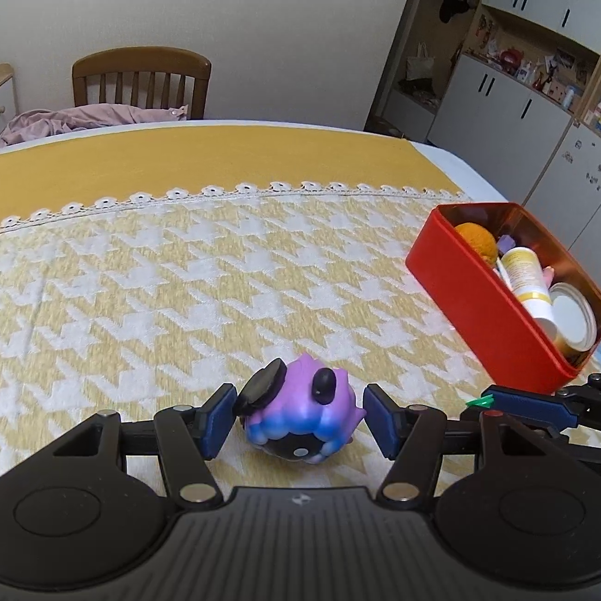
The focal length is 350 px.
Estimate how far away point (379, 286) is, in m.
0.286
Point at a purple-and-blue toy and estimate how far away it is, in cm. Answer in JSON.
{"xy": [299, 412], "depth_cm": 12.5}
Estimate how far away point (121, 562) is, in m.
0.037
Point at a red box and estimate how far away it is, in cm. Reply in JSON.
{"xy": [512, 347], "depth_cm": 22.5}
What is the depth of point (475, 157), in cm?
201.3
